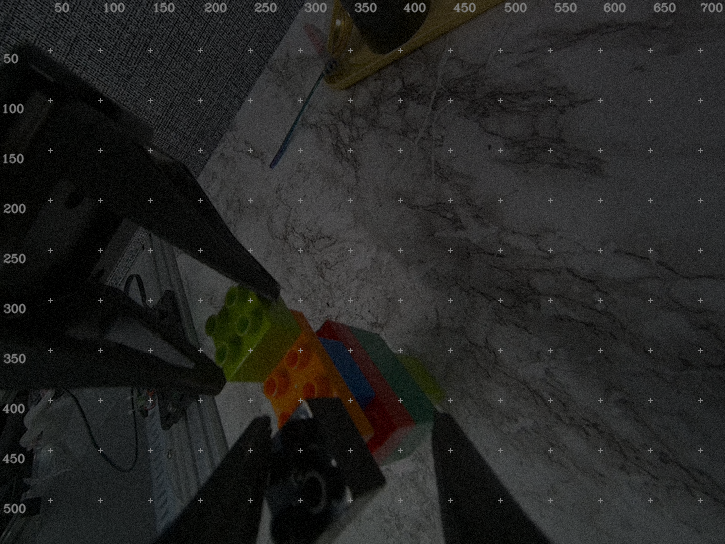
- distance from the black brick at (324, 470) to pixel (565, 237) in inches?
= 7.8
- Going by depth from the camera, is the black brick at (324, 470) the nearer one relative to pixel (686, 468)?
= yes
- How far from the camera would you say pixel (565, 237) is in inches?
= 8.0
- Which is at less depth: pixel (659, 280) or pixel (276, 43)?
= pixel (659, 280)
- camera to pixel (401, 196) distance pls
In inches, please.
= 11.3
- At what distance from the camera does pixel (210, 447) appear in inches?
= 13.4
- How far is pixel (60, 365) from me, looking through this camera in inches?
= 4.0
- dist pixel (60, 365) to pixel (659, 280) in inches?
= 10.9
